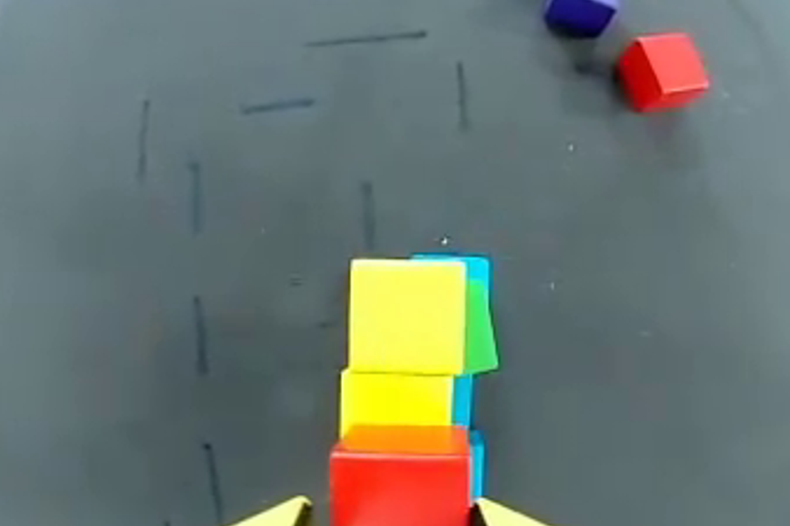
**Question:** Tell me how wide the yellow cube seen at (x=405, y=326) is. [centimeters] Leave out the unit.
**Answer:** 3.0

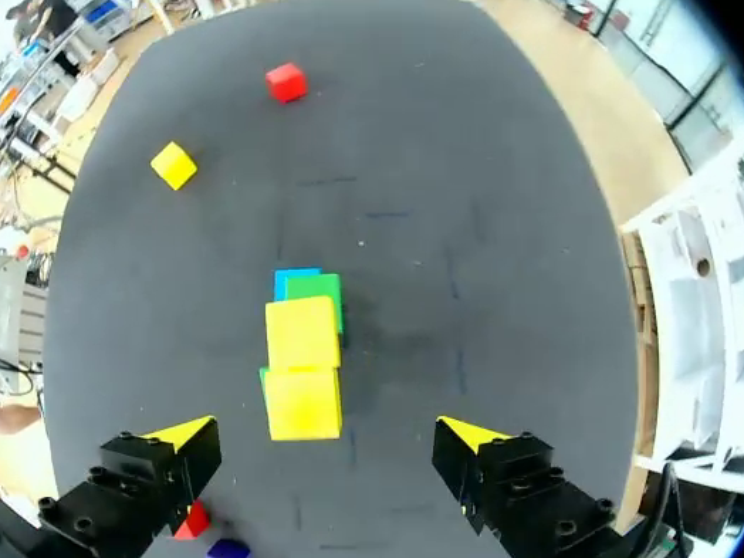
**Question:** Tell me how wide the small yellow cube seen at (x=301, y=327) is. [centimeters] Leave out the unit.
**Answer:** 3.1

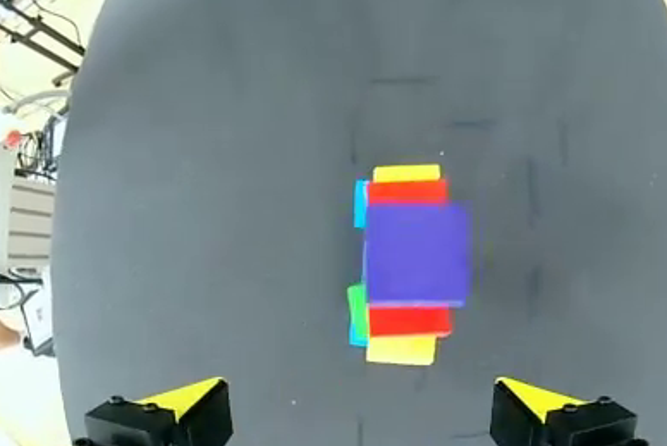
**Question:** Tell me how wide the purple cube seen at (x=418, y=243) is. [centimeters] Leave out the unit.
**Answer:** 3.8

